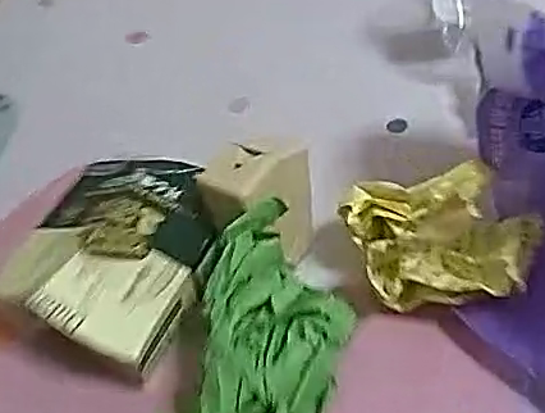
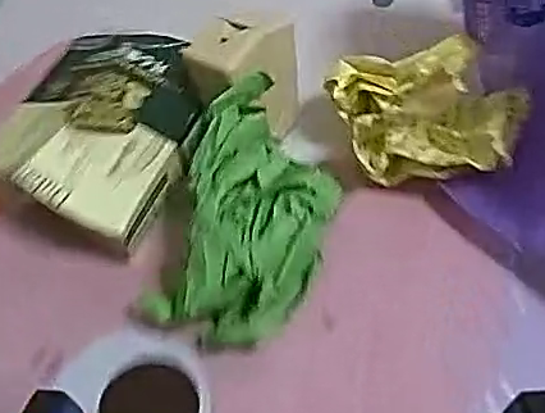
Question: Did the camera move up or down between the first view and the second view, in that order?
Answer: Down.

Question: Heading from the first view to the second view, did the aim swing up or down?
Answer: Down.

